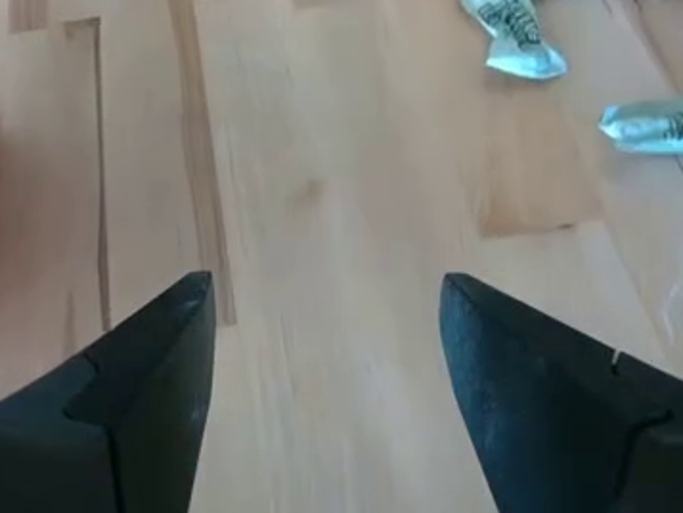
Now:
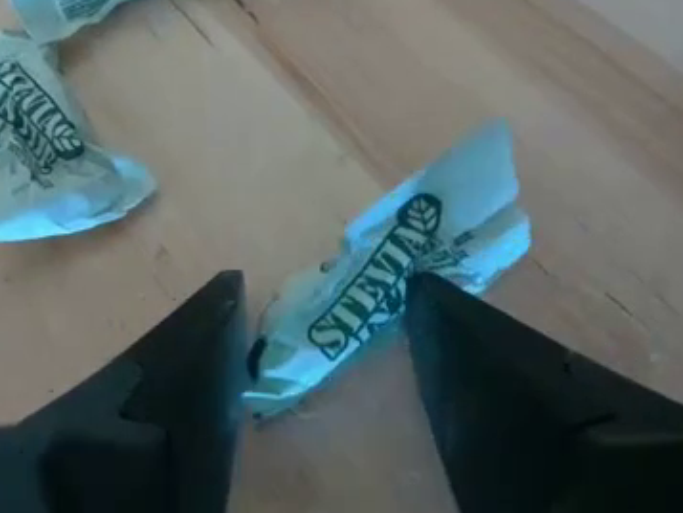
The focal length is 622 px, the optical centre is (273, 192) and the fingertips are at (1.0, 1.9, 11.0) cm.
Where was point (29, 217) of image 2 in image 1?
[512, 60]
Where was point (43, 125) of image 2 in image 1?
[523, 25]
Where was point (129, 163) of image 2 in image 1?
[556, 56]
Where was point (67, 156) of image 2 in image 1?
[531, 42]
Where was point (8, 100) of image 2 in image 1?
[506, 10]
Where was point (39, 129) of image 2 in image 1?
[520, 26]
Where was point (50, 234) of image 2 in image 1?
[515, 72]
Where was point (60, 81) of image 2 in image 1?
[533, 8]
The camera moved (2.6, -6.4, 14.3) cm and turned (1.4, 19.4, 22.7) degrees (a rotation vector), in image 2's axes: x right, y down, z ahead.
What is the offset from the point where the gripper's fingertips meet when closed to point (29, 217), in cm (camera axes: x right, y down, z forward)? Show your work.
Same point in image 1: (512, 60)
Lens distortion: small
Corrected for the turn = (512, 60) rotated by (-1.4, -19.4, -22.7) degrees = (234, 45)
Shift in x = 234 - 29 = 205 px
Pixels from centre = 234 - 273 = -39 px
Depth = (focal length * move right - pixels from centre * move ahead) / shift = (622 * 2.6 - (-39) * 14.3) / 205 = (1617.2 - (-557.7)) / 205 = 2174.9 / 205 = 10.6 cm
Right of the camera = (x - centre x) * depth / focal length = (29 - 273) * 10.6 / 622 = -4.2 cm
Down from the camera = (y - centre y) * depth / focal length = (217 - 192) * 10.6 / 622 = 0.4 cm
Offset = (right, down, depth) - fingertips = (-4.2, 0.4, 10.6) - (1.0, 1.9, 11.0) = (-5.2, -1.5, -0.4) cm
If I closed now, would that point be between the fingertips? no
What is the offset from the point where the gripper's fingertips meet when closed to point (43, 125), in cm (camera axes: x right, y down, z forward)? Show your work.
Same point in image 1: (523, 25)
Lens distortion: small
Corrected for the turn = (523, 25) rotated by (-1.4, -19.4, -22.7) degrees = (230, 11)
Shift in x = 230 - 43 = 187 px
Pixels from centre = 230 - 273 = -43 px
Depth = (focal length * move right - pixels from centre * move ahead) / shift = (622 * 2.6 - (-43) * 14.3) / 187 = (1617.2 - (-614.9)) / 187 = 2232.1 / 187 = 11.9 cm
Right of the camera = (x - centre x) * depth / focal length = (43 - 273) * 11.9 / 622 = -4.4 cm
Down from the camera = (y - centre y) * depth / focal length = (125 - 192) * 11.9 / 622 = -1.3 cm
Offset = (right, down, depth) - fingertips = (-4.4, -1.3, 11.9) - (1.0, 1.9, 11.0) = (-5.4, -3.2, 0.9) cm
If I closed now, would that point be between the fingertips? no
